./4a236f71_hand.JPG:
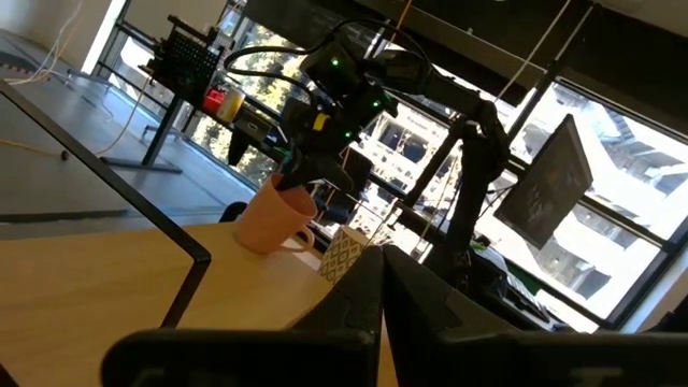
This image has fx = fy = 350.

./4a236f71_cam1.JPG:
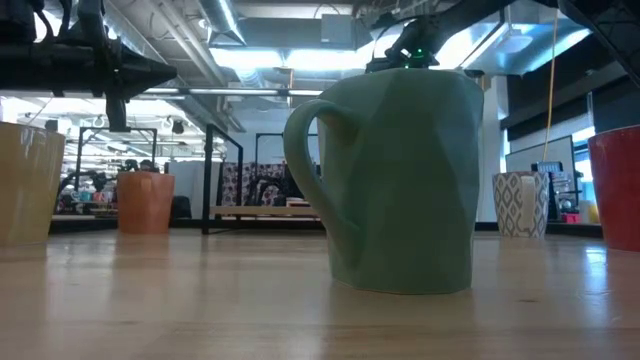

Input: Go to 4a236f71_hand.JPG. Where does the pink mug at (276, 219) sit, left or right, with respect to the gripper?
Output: Left
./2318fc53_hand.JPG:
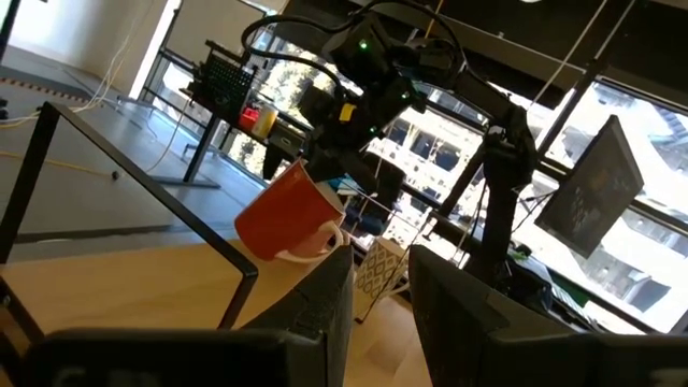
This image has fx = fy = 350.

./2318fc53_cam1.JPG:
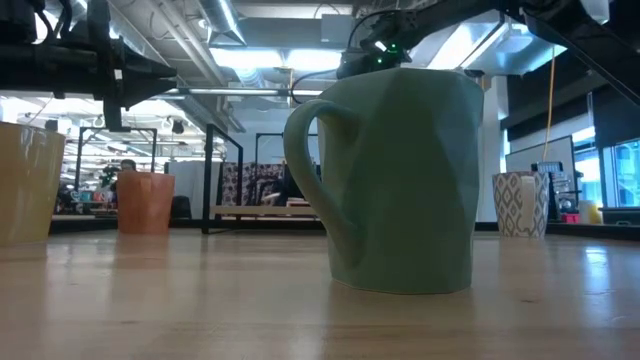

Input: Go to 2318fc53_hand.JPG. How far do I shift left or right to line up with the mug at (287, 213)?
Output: Left by 8.5 cm
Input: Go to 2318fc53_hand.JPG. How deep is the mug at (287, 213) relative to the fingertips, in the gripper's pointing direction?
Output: ~30.4 cm
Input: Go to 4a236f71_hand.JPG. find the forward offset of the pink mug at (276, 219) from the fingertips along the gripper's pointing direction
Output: ~37.0 cm
